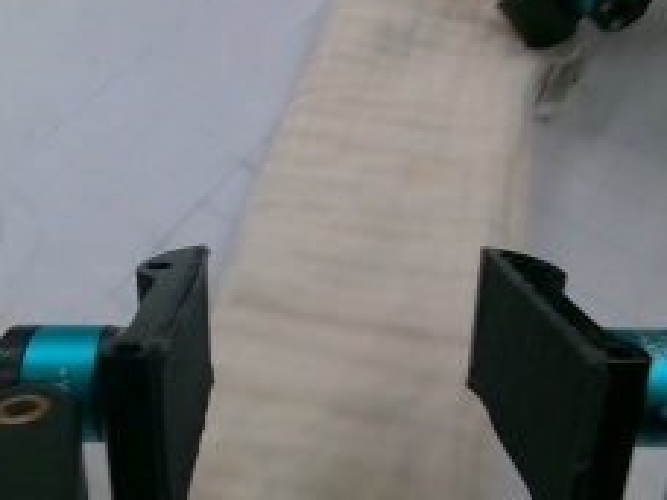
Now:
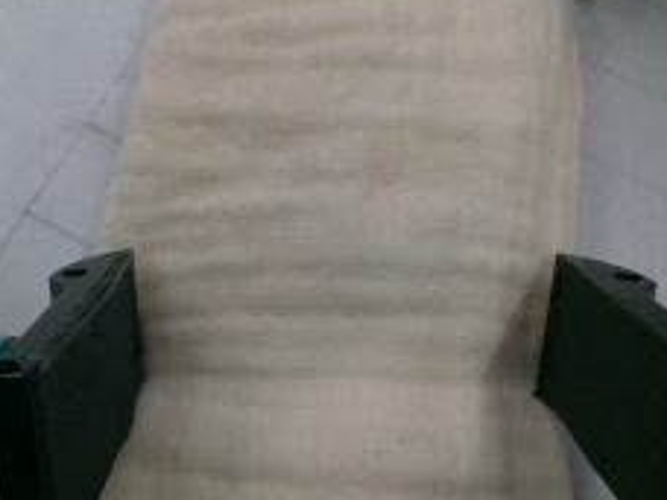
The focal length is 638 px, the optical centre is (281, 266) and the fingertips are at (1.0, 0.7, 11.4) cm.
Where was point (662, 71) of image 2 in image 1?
[604, 170]
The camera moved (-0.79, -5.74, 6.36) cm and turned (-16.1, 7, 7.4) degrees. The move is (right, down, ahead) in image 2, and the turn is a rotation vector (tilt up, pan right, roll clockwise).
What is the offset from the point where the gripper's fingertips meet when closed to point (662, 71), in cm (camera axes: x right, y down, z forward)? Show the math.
Match in image 1: (604, 170)
Lens distortion: small
With the camera's turn undone = (604, 170) rotated by (16.1, -7, -7.4) degrees = (509, -55)
Parallax in x = 509 − 662 = -153 px
Pixels from centre = 509 − 281 = 228 px
Depth = (focal length × move right − pixels from centre × move ahead) / parallax = (638 × (-0.79) − 228 × 6.36) / (-153) = (-504.02 − 1450.08) / (-153) = -1954.1 / (-153) = 12.8 cm
Right of the camera = (x − centre x) × depth / focal length = (662 − 281) × 12.8 / 638 = 7.6 cm
Down from the camera = (y − centre y) × depth / focal length = (71 − 266) × 12.8 / 638 = -3.9 cm
Offset = (right, down, depth) − fingertips = (7.6, -3.9, 12.8) − (1.0, 0.7, 11.4) = (6.6, -4.6, 1.4) cm
Between the fingers? no
